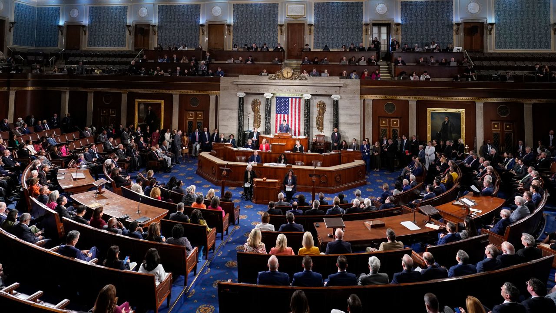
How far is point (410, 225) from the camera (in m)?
6.566
